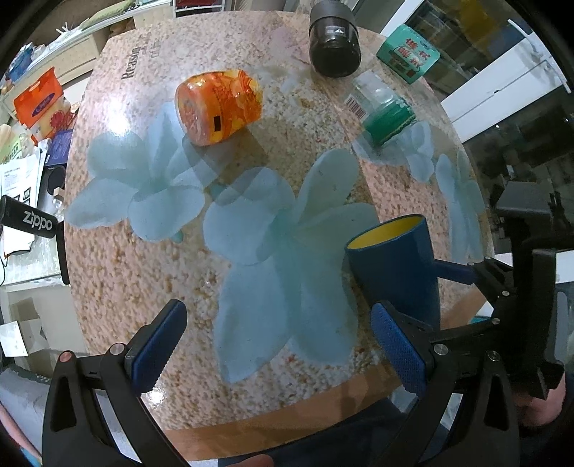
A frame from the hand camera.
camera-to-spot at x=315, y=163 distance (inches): 8
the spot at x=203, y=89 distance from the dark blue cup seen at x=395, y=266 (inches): 8
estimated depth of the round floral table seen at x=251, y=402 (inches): 6
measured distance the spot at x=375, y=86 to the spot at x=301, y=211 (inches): 6
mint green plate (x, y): No mint green plate visible
